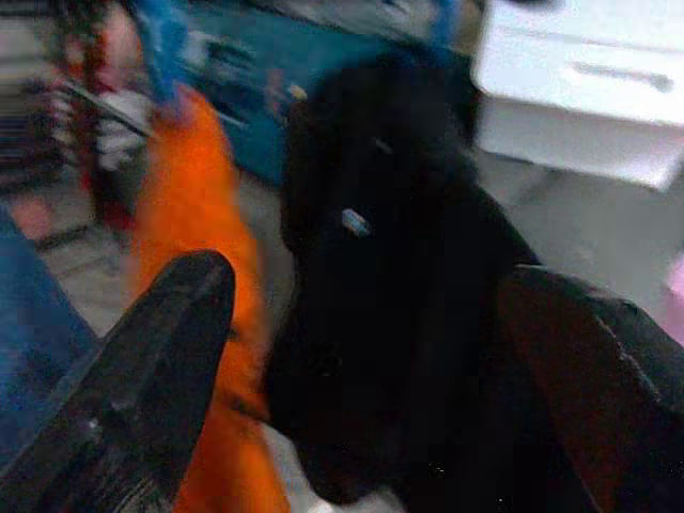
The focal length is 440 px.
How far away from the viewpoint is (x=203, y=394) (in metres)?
0.081

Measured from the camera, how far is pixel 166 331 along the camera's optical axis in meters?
0.066

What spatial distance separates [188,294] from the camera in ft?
0.246

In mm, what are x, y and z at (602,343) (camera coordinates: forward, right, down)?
(69, 41, 14)

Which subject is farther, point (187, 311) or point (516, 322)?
point (516, 322)

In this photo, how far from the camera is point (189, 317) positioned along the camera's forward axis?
7.2 centimetres

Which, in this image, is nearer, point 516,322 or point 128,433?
point 128,433

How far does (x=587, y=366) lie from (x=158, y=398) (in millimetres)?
68

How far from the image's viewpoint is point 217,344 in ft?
0.289

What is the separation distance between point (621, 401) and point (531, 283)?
3.3 centimetres

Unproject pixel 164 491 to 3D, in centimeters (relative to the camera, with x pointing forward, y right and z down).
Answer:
(6.7, -2.8, 3.7)

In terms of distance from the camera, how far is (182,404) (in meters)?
0.070

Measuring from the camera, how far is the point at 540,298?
9.0 cm

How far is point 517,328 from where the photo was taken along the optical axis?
0.325 ft

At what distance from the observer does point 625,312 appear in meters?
0.071

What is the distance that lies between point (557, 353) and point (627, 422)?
0.020 metres

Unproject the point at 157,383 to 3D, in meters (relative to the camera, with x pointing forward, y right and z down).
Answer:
(0.062, -0.027, 0.018)

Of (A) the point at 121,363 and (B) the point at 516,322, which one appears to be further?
(B) the point at 516,322
